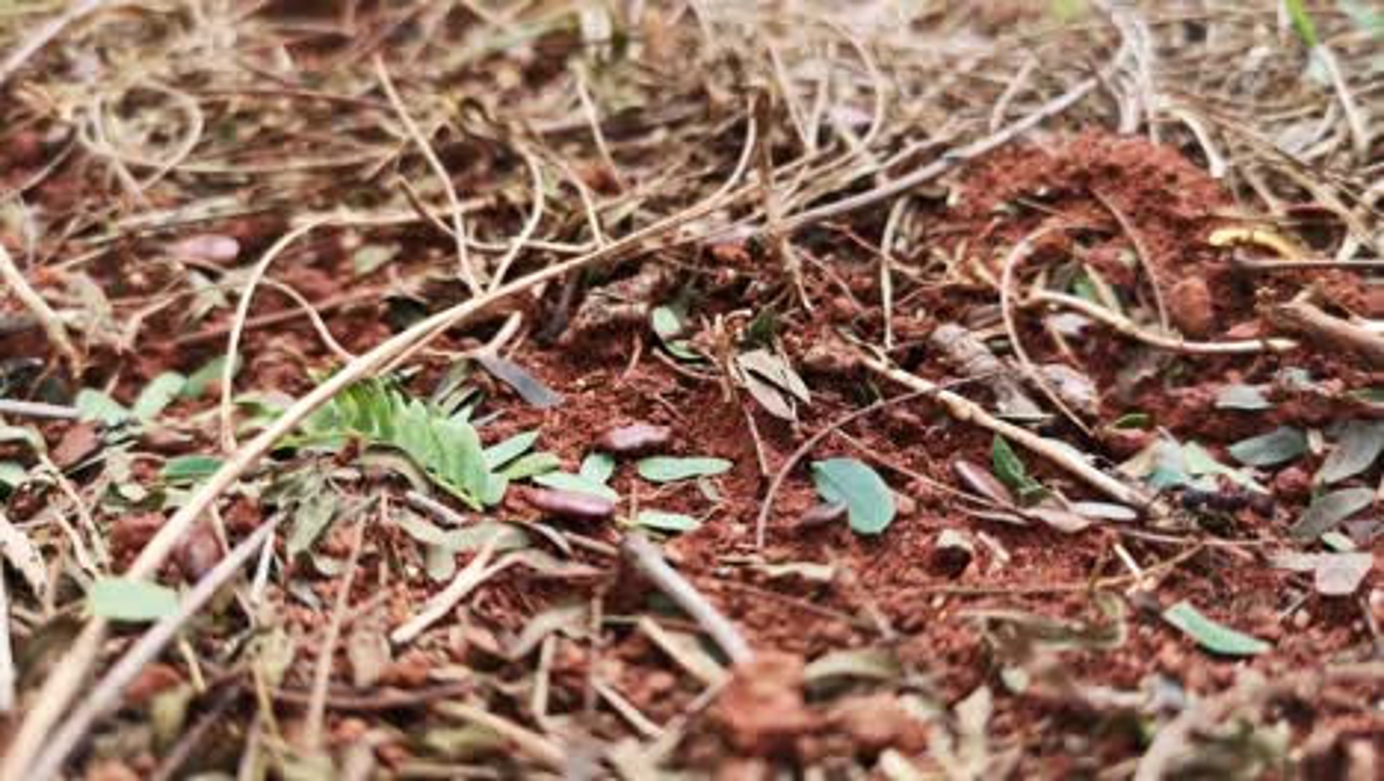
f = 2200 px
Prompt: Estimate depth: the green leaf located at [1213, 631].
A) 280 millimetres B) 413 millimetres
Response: A) 280 millimetres

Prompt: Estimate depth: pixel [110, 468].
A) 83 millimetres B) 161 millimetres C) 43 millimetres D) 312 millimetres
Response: D) 312 millimetres

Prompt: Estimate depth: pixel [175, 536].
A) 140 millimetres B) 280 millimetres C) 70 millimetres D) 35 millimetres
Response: B) 280 millimetres

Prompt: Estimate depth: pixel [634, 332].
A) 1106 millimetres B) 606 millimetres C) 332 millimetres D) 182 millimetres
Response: C) 332 millimetres

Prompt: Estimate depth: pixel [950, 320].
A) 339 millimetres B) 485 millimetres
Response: A) 339 millimetres

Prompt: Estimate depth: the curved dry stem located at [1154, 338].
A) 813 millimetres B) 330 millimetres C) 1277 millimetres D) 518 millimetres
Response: B) 330 millimetres

